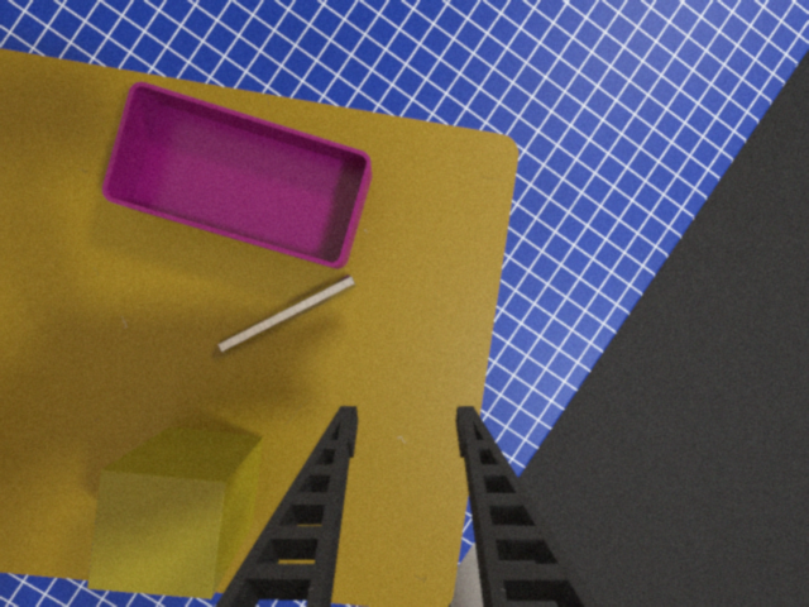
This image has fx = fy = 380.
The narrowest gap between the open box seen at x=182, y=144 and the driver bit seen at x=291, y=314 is 0.5cm.
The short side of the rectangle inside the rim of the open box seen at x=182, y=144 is 5.6cm.
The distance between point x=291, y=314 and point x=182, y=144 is 10.9cm.
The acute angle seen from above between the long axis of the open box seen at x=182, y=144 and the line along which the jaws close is 16 degrees.
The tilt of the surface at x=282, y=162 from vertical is 90 degrees.
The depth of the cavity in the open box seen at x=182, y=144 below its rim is 2.0cm.
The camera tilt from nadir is 4 degrees.
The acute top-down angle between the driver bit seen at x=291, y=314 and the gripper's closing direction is 27 degrees.
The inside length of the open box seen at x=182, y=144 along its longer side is 11.8cm.
